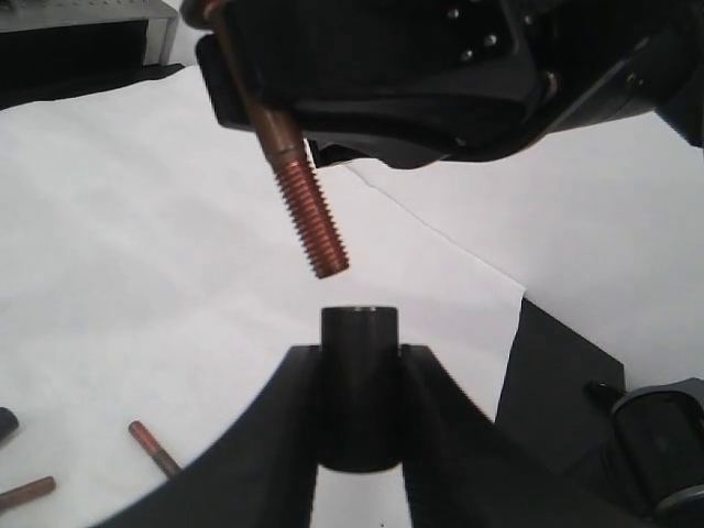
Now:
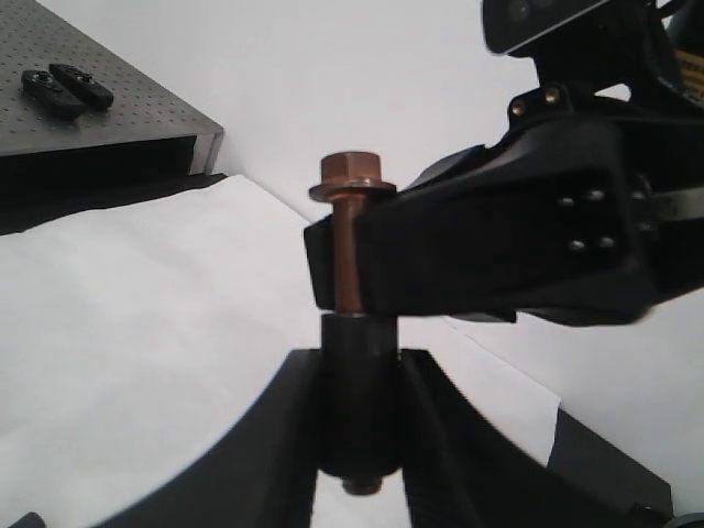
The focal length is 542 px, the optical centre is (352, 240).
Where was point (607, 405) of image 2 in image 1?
[567, 294]
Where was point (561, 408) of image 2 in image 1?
[525, 297]
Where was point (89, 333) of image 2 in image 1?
[46, 230]
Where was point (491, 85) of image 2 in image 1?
out of view
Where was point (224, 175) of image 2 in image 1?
[182, 65]
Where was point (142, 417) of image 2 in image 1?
[110, 312]
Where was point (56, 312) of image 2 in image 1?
[9, 209]
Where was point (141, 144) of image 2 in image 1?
[86, 28]
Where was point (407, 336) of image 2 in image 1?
[377, 232]
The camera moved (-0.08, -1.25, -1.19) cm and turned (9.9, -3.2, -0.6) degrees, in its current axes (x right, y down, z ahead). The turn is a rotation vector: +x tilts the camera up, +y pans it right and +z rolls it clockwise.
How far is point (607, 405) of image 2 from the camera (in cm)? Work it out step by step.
Match in image 1: (567, 294)
Lens distortion: small
With the camera's turn undone = (567, 294) rotated by (-9.9, 3.2, 0.6) degrees = (610, 396)
Disparity in y = 396 - 405 = -9 px, too small to triangulate
Estimated depth: about 70.5 cm
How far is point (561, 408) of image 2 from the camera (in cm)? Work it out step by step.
Match in image 1: (525, 297)
Lens distortion: small
With the camera's turn undone = (525, 297) rotated by (-9.9, 3.2, 0.6) degrees = (565, 399)
Disparity in y = 399 - 408 = -9 px, too small to triangulate
Estimated depth: about 73.1 cm
